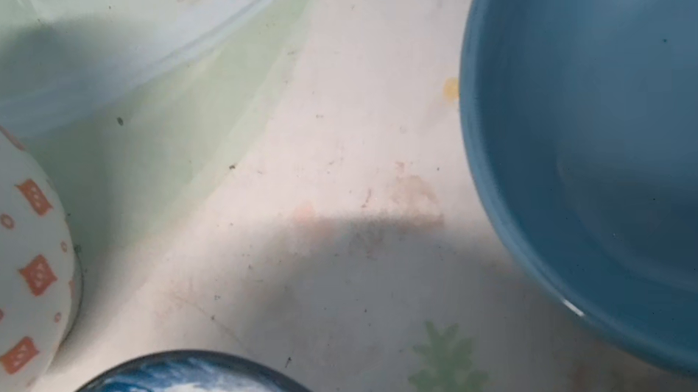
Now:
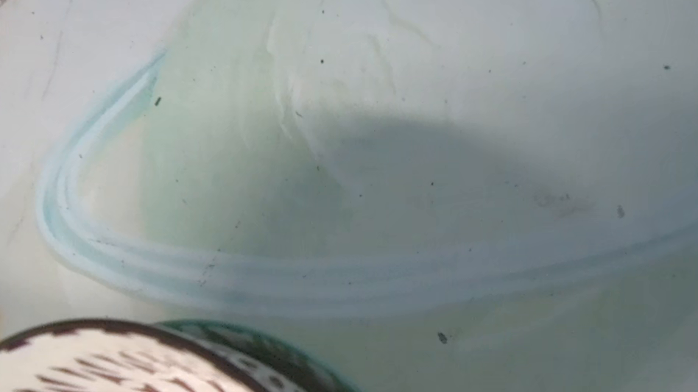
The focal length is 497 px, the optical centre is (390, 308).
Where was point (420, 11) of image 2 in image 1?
out of view
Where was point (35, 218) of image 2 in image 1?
out of view
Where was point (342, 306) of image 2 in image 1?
[59, 120]
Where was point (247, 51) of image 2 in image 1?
out of view
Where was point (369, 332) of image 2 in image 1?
[76, 133]
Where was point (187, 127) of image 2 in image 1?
out of view
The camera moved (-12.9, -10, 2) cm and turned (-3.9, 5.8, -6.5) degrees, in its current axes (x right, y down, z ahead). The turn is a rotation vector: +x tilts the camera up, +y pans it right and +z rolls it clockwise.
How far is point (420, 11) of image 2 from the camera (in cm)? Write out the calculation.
Match in image 1: out of view, so can't triangulate
Estimated depth ≈ 16.1 cm
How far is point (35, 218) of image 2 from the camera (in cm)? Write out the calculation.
Match in image 1: out of view, so can't triangulate
Estimated depth ≈ 19.0 cm
